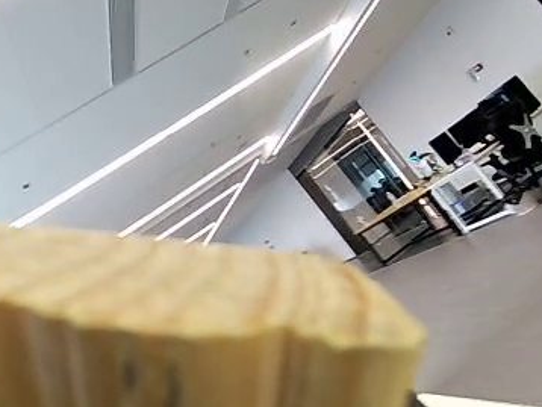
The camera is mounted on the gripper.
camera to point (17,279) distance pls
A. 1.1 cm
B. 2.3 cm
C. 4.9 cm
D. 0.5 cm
C.

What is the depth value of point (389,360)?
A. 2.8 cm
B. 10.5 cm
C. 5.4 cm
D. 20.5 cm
C.

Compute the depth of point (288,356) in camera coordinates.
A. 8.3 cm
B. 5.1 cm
B.

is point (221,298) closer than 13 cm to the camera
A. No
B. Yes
B.

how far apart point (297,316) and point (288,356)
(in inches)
0.2 in

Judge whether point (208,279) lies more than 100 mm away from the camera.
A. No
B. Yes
A.

